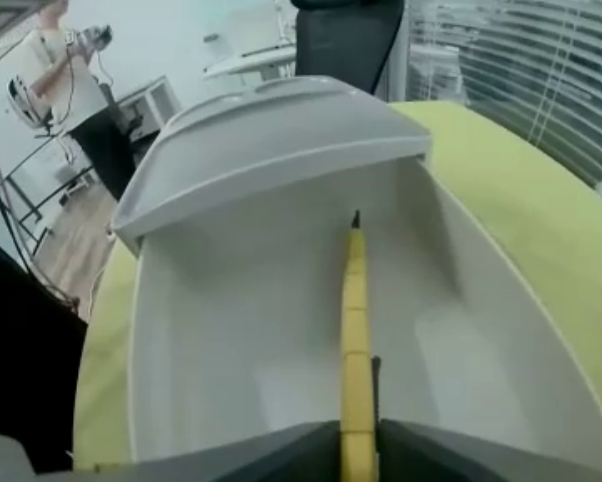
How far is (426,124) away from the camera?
36.1 cm

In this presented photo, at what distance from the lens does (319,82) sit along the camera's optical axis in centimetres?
28.1

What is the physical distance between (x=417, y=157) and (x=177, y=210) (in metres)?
0.135

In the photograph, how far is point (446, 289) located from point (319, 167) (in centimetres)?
10.4

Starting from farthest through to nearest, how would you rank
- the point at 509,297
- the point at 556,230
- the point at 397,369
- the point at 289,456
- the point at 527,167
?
the point at 527,167 → the point at 556,230 → the point at 397,369 → the point at 509,297 → the point at 289,456

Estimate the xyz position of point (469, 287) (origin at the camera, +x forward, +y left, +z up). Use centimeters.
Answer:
(11.7, -9.2, -2.3)

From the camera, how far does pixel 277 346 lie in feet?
0.445

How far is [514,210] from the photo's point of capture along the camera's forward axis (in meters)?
0.194

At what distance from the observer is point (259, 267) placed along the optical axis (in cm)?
18.0

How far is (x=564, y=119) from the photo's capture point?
0.247 meters

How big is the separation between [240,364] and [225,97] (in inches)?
11.36

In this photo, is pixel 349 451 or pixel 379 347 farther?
pixel 379 347

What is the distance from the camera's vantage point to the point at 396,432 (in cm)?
6.9

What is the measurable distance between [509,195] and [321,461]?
11.26 inches

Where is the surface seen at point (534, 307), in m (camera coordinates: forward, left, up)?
(0.071, -0.093, -0.023)

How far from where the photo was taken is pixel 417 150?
5.29 inches

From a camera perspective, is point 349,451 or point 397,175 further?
point 397,175

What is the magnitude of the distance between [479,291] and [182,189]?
17.2 centimetres

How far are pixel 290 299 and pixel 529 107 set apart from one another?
1.608 feet

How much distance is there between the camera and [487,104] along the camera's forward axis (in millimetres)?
402

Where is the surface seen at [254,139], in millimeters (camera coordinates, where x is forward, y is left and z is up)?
(174, 32, 69)

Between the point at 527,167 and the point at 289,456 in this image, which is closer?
the point at 289,456

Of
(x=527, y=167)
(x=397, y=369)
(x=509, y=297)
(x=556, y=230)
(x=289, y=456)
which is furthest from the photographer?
(x=527, y=167)
